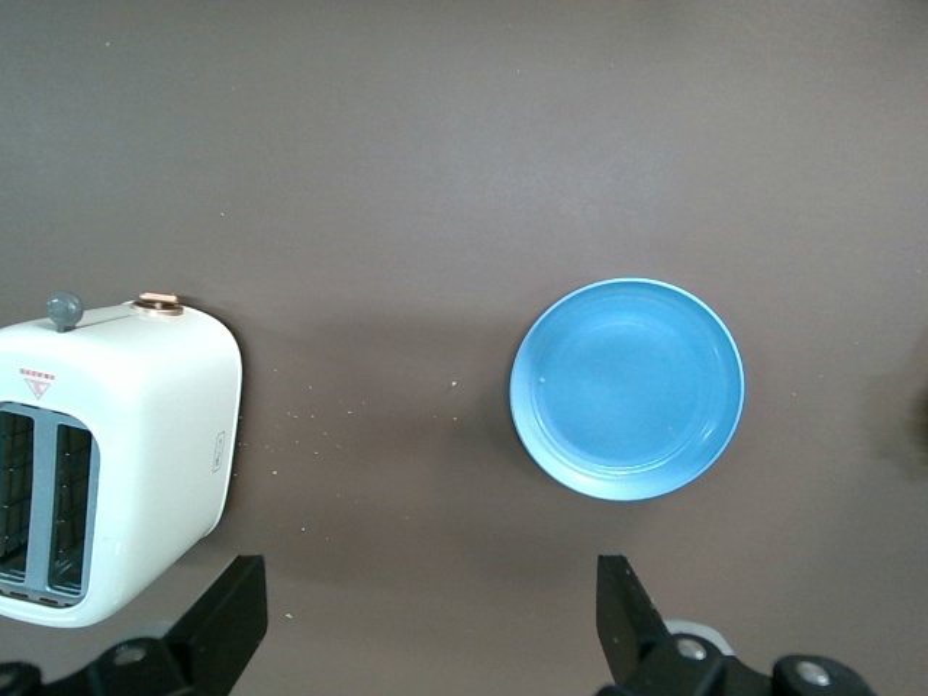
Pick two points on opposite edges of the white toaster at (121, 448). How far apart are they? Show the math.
Physical size ≈ 23.3 cm
Edge pixels: (121, 305), (121, 606)
Size in pixels = 606 − 305 = 301 px
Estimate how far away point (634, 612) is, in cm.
11.8
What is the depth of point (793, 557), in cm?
52.7
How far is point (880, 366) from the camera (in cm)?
48.7
